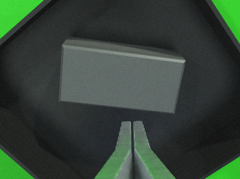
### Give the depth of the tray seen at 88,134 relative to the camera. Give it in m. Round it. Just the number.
0.23

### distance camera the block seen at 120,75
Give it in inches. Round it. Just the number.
7

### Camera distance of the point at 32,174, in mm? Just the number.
203

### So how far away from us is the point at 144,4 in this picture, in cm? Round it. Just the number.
20

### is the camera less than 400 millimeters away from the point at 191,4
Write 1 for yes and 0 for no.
1

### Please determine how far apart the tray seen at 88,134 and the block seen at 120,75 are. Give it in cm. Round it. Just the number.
7

